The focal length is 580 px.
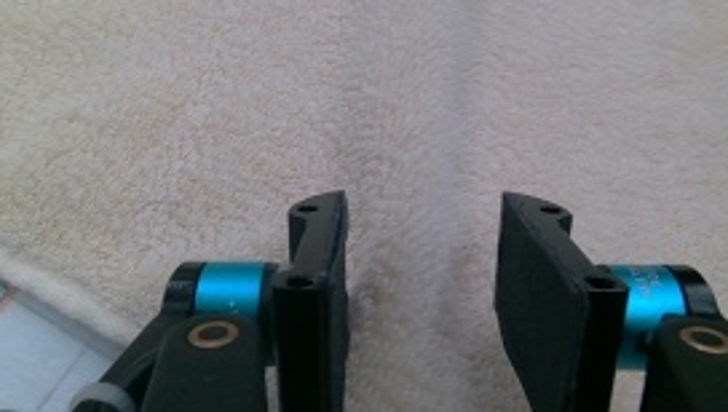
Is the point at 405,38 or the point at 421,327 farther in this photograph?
the point at 405,38

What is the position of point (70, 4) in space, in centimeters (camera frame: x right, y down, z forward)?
(-8.0, -5.5, 15.9)

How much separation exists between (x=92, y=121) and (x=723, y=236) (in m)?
0.151

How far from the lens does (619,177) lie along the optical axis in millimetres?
139

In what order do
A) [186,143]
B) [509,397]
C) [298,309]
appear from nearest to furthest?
[298,309]
[509,397]
[186,143]

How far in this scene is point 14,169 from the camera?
13.2cm

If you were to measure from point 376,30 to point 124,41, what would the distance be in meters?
0.067

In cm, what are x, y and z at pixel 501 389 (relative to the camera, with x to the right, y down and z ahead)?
(2.7, 3.6, 11.3)

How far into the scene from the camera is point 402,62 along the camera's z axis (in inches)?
6.04

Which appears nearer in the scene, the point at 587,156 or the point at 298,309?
the point at 298,309

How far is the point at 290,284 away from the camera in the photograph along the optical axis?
75 mm

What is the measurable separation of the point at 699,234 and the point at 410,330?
2.78 inches

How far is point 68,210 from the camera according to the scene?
128 mm

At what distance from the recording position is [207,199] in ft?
0.429

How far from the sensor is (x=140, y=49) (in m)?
0.152

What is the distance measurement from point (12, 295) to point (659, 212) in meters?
0.143

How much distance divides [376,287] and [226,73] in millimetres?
69

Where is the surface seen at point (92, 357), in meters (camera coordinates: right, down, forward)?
(-0.053, 0.029, 0.112)

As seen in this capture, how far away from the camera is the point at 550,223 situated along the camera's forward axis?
0.090m

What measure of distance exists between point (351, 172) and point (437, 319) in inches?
1.56

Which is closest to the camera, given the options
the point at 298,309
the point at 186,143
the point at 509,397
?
the point at 298,309

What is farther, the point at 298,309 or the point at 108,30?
the point at 108,30

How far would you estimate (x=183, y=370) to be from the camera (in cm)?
6.4
